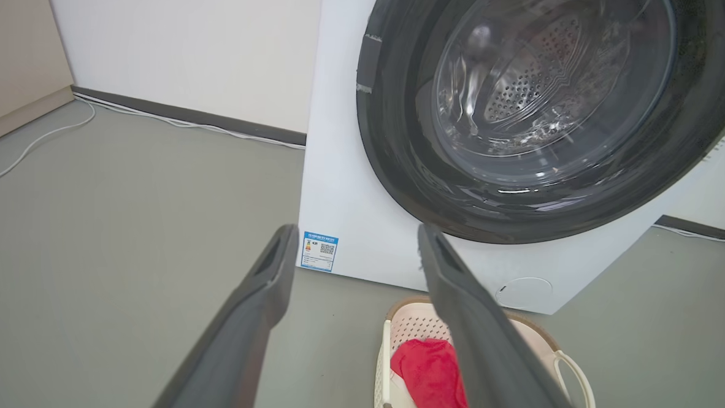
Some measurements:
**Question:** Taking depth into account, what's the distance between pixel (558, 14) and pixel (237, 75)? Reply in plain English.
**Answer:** Around 97.1 cm.

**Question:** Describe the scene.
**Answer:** A white front-loading washing machine with a dark-rimmed round door stands on a grey floor near a white wall. In front of it is a light-coloured basket holding a red cloth. Two dark gripper fingers reach in from the bottom of the view, and a white cable runs along the wall.

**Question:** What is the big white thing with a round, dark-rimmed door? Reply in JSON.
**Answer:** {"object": "washing machine"}

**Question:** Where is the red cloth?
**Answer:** The red cloth is in the basket on the floor.

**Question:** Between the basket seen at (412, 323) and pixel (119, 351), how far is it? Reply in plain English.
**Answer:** About 51.3 cm, straight-line.

